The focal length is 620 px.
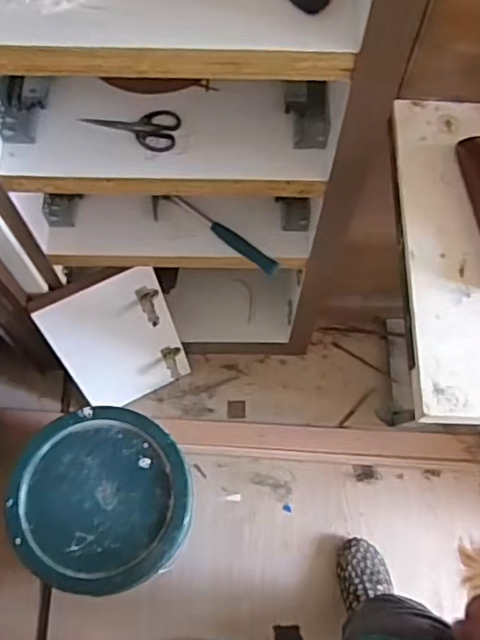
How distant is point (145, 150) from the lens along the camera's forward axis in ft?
2.643

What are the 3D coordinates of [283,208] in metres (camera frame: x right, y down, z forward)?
(0.072, -0.183, 1.011)

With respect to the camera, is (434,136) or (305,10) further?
(434,136)

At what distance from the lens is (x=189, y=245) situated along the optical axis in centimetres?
102.6

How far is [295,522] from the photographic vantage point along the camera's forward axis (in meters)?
1.292

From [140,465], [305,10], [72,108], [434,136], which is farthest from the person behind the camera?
[140,465]

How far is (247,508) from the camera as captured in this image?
1.310m

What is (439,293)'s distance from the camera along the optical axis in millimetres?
666

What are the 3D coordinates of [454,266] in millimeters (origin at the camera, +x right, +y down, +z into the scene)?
(237, -59, 680)

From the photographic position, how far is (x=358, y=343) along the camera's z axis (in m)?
1.436

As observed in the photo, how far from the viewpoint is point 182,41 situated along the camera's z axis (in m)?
0.617

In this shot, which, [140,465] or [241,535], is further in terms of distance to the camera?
[241,535]

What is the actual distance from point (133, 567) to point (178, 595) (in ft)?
1.003

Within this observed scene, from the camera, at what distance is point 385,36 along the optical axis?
57.5 centimetres

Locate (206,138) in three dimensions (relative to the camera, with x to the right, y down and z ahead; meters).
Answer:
(-0.044, -0.240, 0.818)

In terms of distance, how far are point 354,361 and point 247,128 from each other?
751mm

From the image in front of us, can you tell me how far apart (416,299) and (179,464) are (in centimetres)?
55.3

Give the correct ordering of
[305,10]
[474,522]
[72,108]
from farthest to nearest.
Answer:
[474,522], [72,108], [305,10]

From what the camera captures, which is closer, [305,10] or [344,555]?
[305,10]

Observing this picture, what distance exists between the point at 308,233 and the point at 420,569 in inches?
29.56

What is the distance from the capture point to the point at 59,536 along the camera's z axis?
1.005m

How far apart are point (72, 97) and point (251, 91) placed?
0.792ft

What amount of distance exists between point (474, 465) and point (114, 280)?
0.858m
